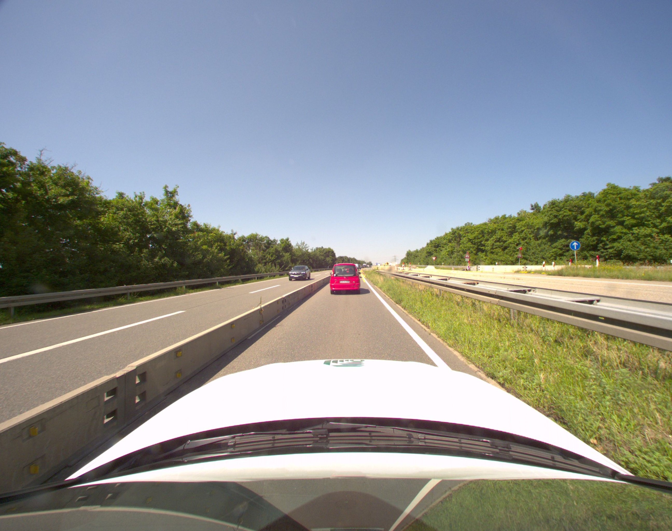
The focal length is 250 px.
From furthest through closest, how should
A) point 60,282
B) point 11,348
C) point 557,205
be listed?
point 557,205 → point 60,282 → point 11,348

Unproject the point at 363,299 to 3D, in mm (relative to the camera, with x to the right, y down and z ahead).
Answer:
(1018, 1562, 11363)

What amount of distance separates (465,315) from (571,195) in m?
41.5

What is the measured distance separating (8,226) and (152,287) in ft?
17.4

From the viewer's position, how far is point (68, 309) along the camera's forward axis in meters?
9.09

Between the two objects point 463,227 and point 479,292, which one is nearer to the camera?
point 479,292

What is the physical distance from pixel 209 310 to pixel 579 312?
9.79 meters

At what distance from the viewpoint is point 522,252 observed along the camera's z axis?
38.0m

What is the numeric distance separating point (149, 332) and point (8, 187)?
10530mm

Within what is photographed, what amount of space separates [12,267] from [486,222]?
6682 centimetres

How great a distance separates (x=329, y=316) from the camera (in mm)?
7530

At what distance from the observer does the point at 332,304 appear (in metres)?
10.1

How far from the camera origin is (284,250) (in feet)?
185

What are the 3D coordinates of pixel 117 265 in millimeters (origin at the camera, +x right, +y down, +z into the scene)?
(-12143, 59, 13683)

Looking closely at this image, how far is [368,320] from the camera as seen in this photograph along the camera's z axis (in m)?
6.92

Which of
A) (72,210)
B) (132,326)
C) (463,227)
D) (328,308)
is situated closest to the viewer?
(132,326)

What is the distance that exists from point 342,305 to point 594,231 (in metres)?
36.0

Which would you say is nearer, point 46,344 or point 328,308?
point 46,344

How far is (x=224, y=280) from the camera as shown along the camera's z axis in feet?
67.8

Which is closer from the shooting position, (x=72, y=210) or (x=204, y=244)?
(x=72, y=210)

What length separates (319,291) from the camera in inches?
597

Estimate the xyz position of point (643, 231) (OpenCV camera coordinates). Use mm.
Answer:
(30537, -3238, 25352)

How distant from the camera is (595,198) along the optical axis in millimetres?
30632
